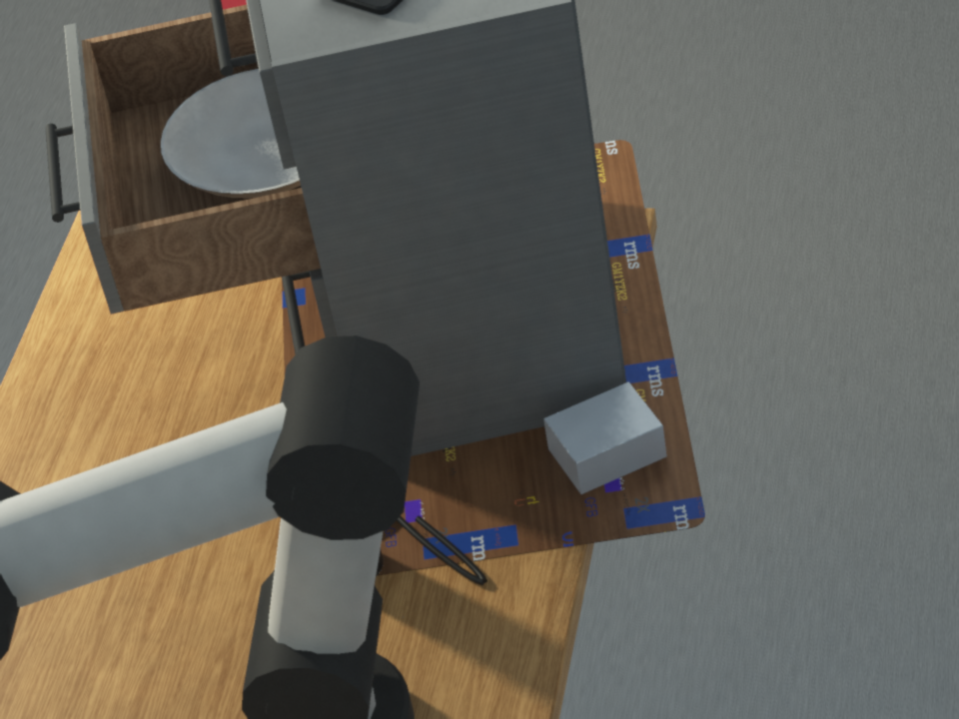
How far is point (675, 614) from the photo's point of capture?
129.79 inches

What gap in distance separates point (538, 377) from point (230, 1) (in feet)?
6.25

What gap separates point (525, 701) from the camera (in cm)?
213.2

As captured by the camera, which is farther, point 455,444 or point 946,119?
point 946,119

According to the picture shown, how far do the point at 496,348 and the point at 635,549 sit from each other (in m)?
1.15

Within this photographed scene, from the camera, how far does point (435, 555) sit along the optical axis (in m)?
2.27

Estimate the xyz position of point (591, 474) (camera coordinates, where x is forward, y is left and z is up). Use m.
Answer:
(2.286, -0.104, -0.107)

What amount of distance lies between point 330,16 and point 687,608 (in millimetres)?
1430

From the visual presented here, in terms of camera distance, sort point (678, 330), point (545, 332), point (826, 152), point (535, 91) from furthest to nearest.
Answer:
point (826, 152)
point (678, 330)
point (545, 332)
point (535, 91)

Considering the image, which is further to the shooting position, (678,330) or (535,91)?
(678,330)

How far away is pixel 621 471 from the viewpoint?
2.30 metres

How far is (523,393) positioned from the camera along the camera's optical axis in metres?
2.33

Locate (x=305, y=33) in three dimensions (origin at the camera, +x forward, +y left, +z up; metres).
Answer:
(2.065, 0.146, 0.272)

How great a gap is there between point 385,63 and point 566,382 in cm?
42.1

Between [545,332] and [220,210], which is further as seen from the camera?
[545,332]

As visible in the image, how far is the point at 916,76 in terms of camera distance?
4.05m

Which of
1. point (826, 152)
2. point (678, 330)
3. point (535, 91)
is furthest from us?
point (826, 152)

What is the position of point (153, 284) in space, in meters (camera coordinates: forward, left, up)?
(2.186, 0.288, 0.067)

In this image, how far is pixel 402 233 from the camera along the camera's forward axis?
217.8 centimetres

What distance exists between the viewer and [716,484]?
3456 mm

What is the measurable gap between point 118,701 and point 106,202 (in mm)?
442

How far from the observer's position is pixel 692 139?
4.01m

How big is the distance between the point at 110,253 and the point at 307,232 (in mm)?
172
